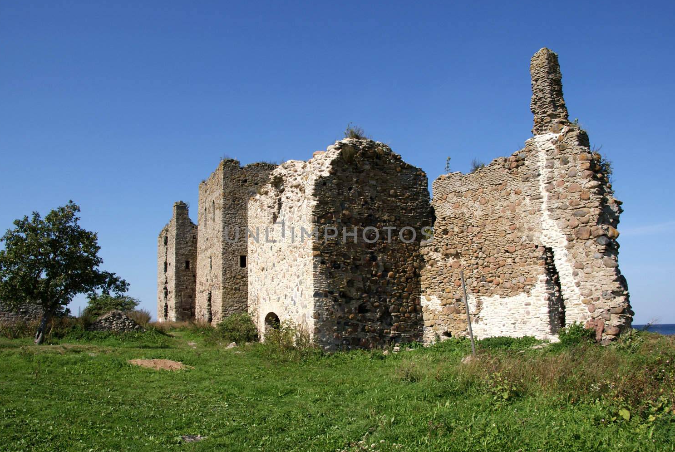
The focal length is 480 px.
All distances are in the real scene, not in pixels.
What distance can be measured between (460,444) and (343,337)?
21.0ft

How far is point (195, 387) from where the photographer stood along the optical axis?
8775mm

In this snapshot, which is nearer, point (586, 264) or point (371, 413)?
point (371, 413)

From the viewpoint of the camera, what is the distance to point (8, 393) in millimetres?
7787

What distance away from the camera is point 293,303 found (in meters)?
12.6

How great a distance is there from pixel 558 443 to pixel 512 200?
22.5 feet

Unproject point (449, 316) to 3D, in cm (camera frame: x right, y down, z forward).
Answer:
(286, 231, 1240)

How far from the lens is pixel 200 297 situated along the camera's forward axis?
2366 centimetres

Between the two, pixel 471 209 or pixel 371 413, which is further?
pixel 471 209

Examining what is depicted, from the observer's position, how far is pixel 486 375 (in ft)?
24.6

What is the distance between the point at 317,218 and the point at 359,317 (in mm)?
2729

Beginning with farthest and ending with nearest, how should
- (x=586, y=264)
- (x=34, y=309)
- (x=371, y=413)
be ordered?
(x=34, y=309), (x=586, y=264), (x=371, y=413)

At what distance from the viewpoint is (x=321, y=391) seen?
326 inches

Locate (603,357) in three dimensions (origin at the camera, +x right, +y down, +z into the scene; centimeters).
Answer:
(423, 210, 777)

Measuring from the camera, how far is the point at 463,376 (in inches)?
306

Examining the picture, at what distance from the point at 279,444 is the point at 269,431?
46cm

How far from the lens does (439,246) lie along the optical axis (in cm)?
1297

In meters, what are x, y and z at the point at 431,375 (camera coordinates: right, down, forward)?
(1.61, 2.58, 8.32)

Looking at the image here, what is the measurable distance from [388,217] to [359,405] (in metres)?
6.69

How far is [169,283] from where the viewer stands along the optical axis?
27.9m

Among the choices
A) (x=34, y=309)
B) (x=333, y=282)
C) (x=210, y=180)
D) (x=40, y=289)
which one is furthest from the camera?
(x=210, y=180)

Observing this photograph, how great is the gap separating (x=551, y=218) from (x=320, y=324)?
570 cm
